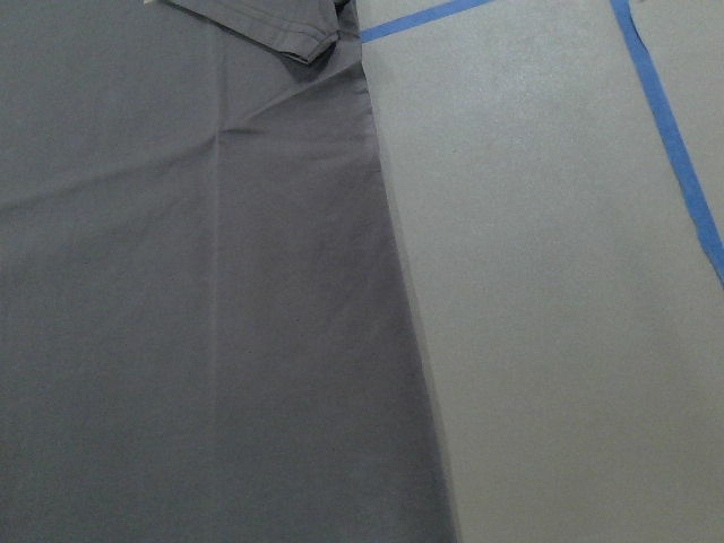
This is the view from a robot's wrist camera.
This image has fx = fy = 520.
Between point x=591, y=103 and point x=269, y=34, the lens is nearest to point x=591, y=103.
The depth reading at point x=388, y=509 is 27.5 cm.
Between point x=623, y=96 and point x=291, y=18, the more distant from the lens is point x=291, y=18.
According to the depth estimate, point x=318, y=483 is 28.7 cm from the camera.
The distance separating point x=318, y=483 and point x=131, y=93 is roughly 31.3 cm.
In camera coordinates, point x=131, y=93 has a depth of 39.7 cm.
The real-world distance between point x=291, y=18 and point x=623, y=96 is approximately 22.7 cm.
